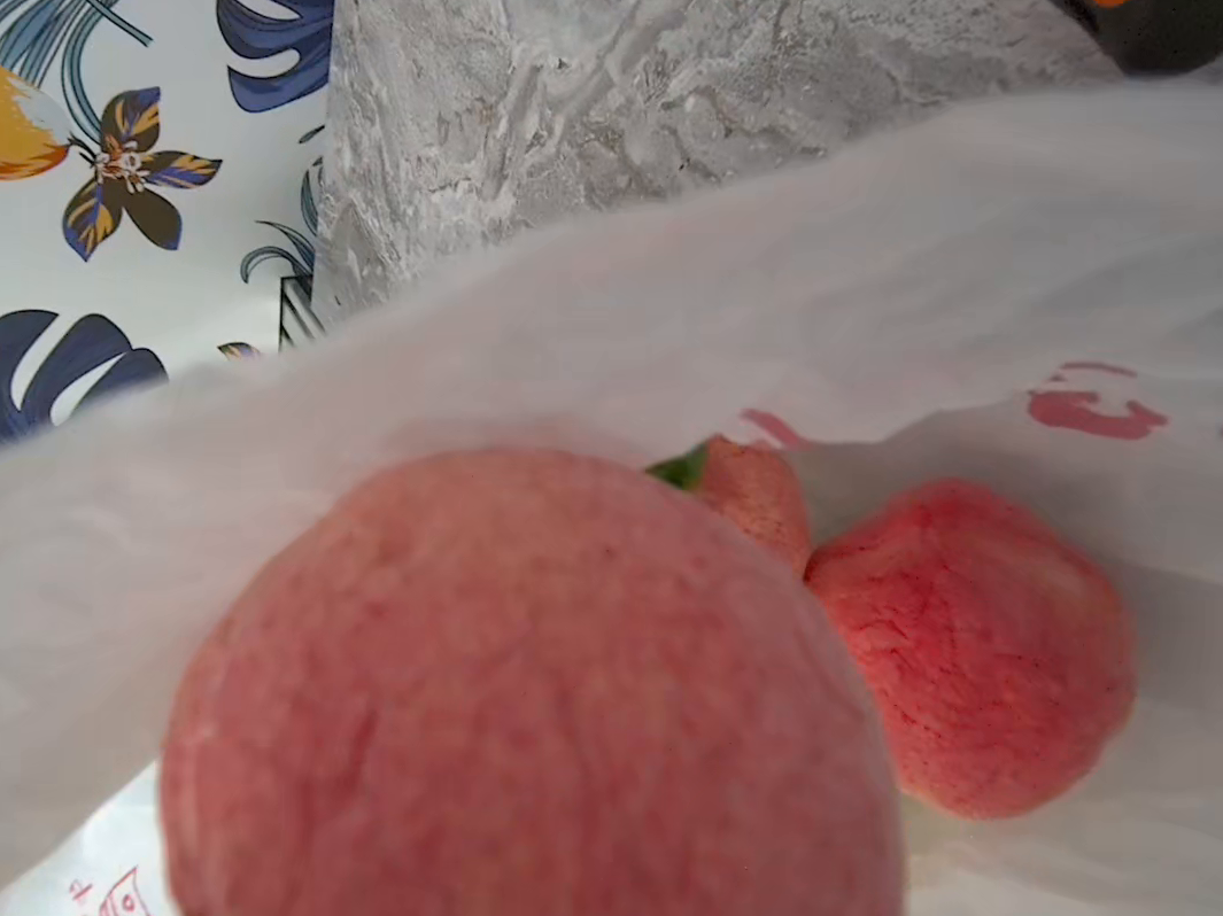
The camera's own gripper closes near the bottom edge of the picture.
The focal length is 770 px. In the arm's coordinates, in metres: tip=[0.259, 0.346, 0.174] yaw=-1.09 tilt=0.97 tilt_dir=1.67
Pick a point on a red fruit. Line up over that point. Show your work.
Red fruit: at (972, 644)
Going straight down, the gripper lands at: (979, 639)
Error right in the picture: about -0.002 m
Error up in the picture: about -0.001 m
Picture right, in the arm's axes = (cos(yaw), sin(yaw)) = (cos(-1.09), sin(-1.09)) = (0.462, -0.887)
Picture up, in the arm's axes = (-sin(yaw), cos(yaw)) = (0.887, 0.462)
Move = error right * picture right + error up * picture up = -0.002 * (0.462, -0.887) + (-0.001) * (0.887, 0.462) = (-0.002, 0.001) m
Goal = tip + move = (0.259, 0.346) + (-0.002, 0.001) = (0.257, 0.347) m
Length of the move = sqrt((-0.002)^2 + 0.001^2) = 0.002 m
Lined up before the move (within 0.02 m)? 0.002 < 0.02, so yes
